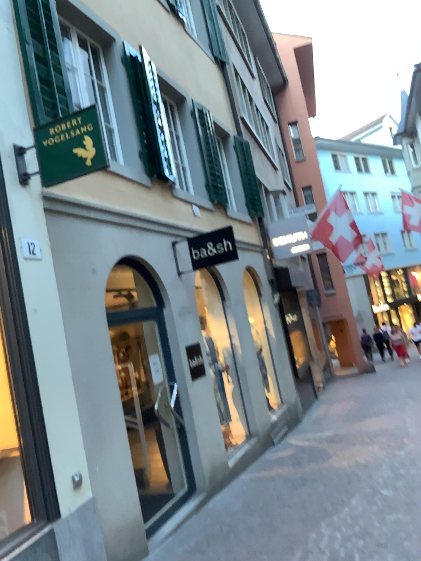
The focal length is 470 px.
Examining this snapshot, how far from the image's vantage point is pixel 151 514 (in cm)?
439

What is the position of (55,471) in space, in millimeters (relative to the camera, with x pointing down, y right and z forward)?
(1309, -1028, 3145)

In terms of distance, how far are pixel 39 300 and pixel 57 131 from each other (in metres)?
1.22

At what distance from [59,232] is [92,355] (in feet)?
3.36

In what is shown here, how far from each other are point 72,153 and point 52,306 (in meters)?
1.12

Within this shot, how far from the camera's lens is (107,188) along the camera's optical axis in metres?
4.75

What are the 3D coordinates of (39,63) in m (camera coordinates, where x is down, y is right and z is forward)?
(-1.78, -1.43, 3.98)

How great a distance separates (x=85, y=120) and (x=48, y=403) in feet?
6.56

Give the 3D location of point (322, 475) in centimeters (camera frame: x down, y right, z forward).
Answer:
(210, 118, 495)

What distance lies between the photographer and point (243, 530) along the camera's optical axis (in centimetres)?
398

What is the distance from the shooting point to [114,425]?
392 centimetres

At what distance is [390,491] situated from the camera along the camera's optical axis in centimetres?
426

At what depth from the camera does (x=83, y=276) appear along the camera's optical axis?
3.98 metres

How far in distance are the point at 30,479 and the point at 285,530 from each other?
207cm

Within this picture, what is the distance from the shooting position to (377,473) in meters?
4.73

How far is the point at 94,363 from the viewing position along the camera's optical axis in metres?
3.83

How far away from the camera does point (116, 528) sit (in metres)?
3.63
